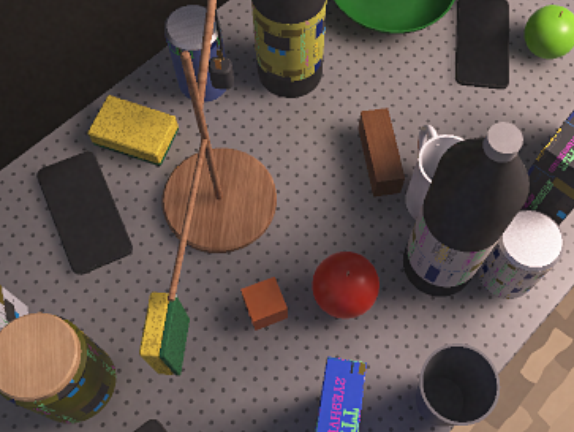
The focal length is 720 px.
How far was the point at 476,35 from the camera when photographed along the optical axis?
99.0 cm

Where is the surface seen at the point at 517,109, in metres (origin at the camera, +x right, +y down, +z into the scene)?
(0.315, -0.145, 0.951)

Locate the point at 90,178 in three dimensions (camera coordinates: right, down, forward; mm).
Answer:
(-240, -47, 910)

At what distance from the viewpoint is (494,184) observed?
23.98 inches

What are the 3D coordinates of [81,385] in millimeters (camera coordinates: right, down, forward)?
(-196, 162, 707)

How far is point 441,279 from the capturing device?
791 mm

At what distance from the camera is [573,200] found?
750mm

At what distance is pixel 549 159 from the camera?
72.8 cm

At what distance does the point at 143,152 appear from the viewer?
35.52 inches

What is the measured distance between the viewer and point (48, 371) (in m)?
0.679

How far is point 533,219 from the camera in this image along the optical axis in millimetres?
769

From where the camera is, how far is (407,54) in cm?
98.8
